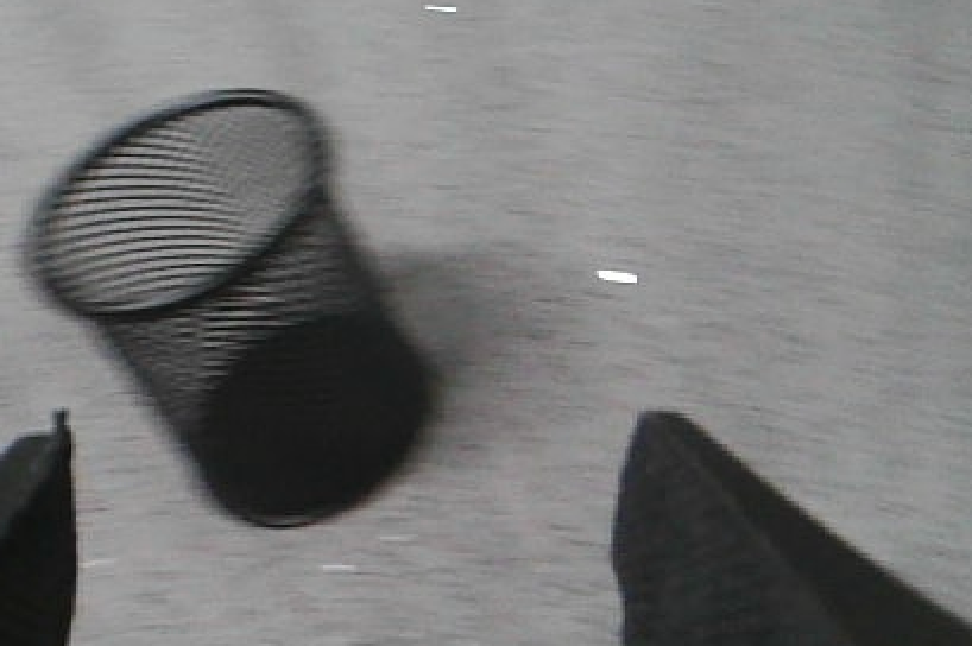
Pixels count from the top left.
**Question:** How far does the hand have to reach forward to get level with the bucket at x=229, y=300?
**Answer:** about 15.7 cm

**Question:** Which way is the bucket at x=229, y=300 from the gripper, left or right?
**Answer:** left

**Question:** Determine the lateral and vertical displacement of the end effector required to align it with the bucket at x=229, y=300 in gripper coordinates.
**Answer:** left: 2.8 cm, down: 5.3 cm

